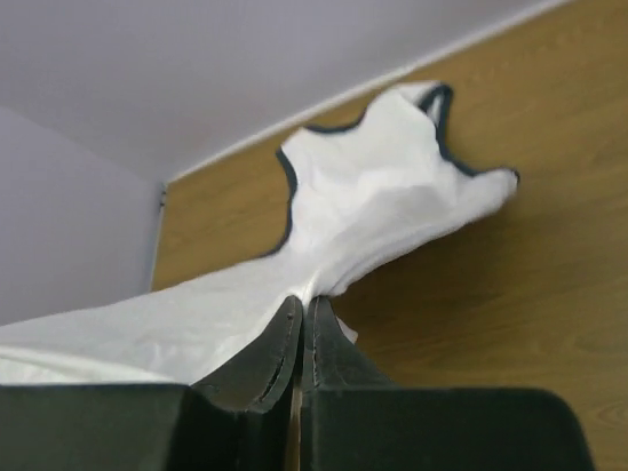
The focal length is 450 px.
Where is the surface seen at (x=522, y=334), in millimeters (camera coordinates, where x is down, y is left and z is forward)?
(109, -229, 487)

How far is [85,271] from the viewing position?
0.879 m

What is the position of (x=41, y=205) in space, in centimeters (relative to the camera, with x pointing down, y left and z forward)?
(-5.6, 50.4, 84.3)

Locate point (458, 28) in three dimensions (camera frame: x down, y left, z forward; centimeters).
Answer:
(-29.6, -20.6, 64.4)

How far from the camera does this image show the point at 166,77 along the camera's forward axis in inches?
28.83

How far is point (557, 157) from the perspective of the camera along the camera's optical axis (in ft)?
1.776

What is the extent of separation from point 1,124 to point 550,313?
0.930 meters

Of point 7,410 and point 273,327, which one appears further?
point 273,327

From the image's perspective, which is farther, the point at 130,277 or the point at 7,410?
the point at 130,277

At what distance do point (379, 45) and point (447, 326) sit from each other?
418mm

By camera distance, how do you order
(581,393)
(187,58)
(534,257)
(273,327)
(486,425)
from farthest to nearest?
(187,58), (534,257), (581,393), (273,327), (486,425)

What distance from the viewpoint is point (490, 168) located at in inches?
23.20

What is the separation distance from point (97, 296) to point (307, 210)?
478 mm

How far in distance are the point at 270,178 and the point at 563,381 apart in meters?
0.580

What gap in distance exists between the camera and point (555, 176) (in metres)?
0.534

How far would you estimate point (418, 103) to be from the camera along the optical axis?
677mm

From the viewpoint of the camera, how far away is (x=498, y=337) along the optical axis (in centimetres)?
50.1

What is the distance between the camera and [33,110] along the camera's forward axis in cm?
80.5

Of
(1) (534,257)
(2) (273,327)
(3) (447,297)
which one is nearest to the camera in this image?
(2) (273,327)

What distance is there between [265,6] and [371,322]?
1.477ft

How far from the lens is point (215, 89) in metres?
0.757

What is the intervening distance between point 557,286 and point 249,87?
1.792 feet

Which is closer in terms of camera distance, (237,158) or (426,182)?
(426,182)
